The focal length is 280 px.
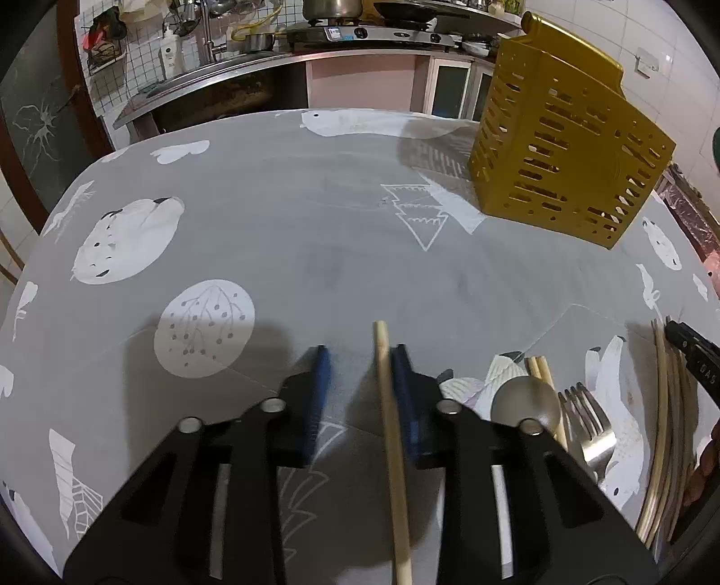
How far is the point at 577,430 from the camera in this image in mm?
97

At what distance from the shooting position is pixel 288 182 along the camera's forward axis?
0.192 m

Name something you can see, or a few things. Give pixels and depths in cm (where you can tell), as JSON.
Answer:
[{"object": "spoon", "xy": [524, 400], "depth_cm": 11.0}, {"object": "wooden chopstick", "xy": [382, 360], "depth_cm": 12.2}, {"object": "fork", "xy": [589, 418]}, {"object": "yellow slotted utensil holder", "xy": [567, 148], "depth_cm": 12.7}]

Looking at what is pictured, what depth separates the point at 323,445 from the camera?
10.1cm

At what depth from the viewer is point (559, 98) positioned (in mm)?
102

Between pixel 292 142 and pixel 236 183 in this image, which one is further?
pixel 292 142

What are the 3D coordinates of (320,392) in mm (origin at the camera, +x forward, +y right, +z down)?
(94, -14, 38)

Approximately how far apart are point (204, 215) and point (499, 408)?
21.6 cm

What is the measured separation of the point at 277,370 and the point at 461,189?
0.182m

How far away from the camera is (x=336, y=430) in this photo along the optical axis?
4.12 inches

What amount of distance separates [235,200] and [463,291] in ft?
0.539

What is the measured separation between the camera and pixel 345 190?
18.7 cm

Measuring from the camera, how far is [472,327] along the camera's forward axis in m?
0.134

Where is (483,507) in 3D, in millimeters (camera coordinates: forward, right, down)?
(40, 26, 47)

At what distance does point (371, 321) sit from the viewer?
134mm

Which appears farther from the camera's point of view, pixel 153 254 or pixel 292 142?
pixel 292 142

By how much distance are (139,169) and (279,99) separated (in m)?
0.800
